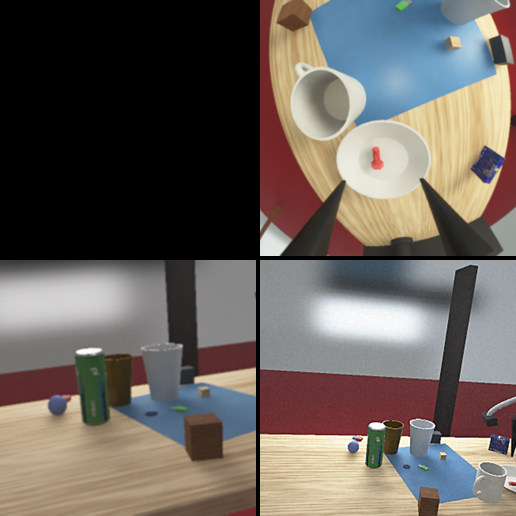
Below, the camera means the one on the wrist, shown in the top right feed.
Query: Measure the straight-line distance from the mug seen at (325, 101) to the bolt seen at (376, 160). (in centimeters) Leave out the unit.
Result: 12.9
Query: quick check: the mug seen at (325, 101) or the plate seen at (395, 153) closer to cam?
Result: mug
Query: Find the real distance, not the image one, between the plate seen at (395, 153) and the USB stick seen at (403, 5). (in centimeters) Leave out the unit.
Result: 26.3
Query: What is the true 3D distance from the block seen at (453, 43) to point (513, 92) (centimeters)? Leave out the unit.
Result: 158.7
